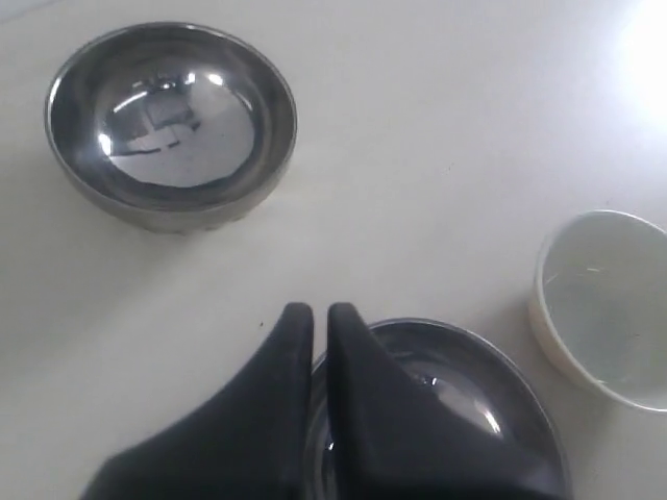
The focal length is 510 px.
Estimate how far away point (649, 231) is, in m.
0.343
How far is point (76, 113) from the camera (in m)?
0.325
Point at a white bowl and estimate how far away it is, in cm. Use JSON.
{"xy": [598, 299], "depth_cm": 36.4}
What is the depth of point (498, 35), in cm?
49.7
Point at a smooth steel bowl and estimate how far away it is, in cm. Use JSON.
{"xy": [170, 117], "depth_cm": 36.2}
